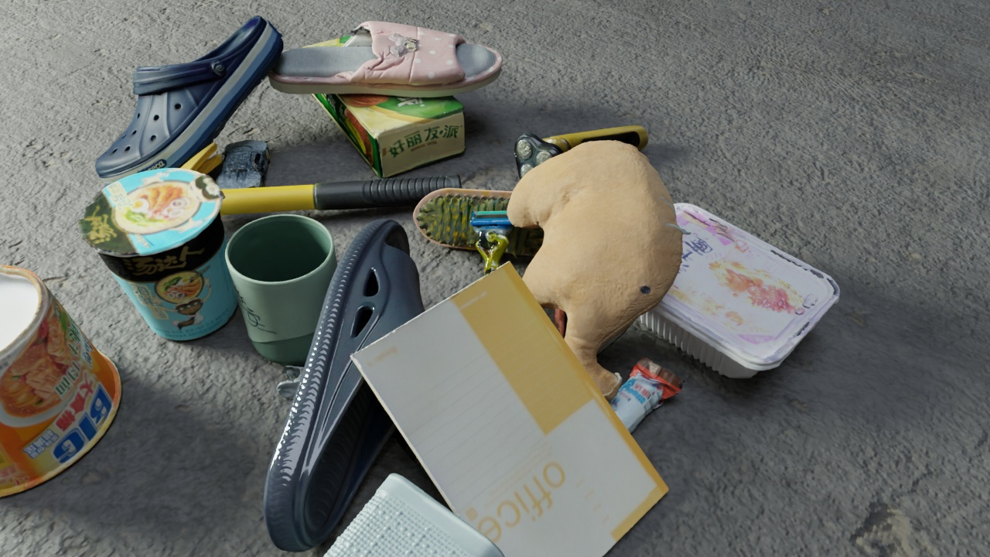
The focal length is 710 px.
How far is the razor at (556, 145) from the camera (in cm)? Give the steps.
Edge pixels: (515, 160), (646, 130)
Actual size across the view ≈ 15.2 cm
Size in the image = √((646 − 515)² + (160 − 130)²) = 134 px
Distance = focal length × actual size / size in the image = 710 × 15.2 / 134 = 80.5 cm
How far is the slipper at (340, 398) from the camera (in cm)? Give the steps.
Edge pixels: (399, 224), (292, 551)
Actual size across the view ≈ 25.7 cm
Size in the image = √((399 − 292)² + (551 − 224)²) = 344 px
Distance = focal length × actual size / size in the image = 710 × 25.7 / 344 = 53.0 cm
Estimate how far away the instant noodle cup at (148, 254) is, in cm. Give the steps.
Edge pixels: (170, 168), (170, 340)
Actual size across the view ≈ 14.6 cm
Size in the image = 340 − 168 = 172 px
Distance = focal length × actual size / size in the image = 710 × 14.6 / 172 = 60.3 cm
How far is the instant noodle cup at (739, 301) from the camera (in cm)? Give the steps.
Edge pixels: (674, 209), (840, 296)
Actual size across the view ≈ 16.5 cm
Size in the image = √((840 − 674)² + (296 − 209)²) = 187 px
Distance = focal length × actual size / size in the image = 710 × 16.5 / 187 = 62.6 cm
